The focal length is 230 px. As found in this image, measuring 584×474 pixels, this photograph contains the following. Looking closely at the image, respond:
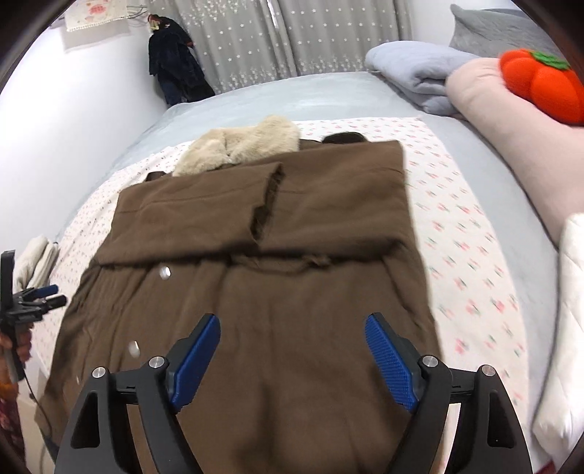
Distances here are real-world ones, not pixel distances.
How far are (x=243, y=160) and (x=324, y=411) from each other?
1.241 feet

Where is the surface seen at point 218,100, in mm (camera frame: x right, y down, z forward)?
(-438, -904, 1035)

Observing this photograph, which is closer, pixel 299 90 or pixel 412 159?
pixel 412 159

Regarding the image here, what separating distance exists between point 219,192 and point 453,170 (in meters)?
0.403

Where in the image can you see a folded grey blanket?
[412,69]

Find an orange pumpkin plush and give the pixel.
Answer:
(540,84)

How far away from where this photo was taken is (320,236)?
9.16 inches

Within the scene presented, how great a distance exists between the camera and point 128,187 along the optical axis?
0.385m

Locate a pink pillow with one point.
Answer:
(493,120)

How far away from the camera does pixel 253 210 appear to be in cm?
26.2

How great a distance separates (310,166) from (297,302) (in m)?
0.207

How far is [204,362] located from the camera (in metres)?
0.086

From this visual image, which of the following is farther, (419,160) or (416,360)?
(419,160)

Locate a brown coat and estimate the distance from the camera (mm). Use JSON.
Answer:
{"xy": [274, 310], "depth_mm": 212}

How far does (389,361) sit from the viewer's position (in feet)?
0.265

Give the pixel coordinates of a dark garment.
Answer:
(175, 69)

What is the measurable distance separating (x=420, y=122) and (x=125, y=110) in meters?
2.122

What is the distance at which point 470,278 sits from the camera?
192 millimetres

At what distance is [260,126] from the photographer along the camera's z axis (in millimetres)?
386

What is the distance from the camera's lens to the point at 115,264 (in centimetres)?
29.3

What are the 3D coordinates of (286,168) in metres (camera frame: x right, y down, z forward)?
(-0.010, -0.131, 0.325)

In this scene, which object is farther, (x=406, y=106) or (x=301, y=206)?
(x=406, y=106)
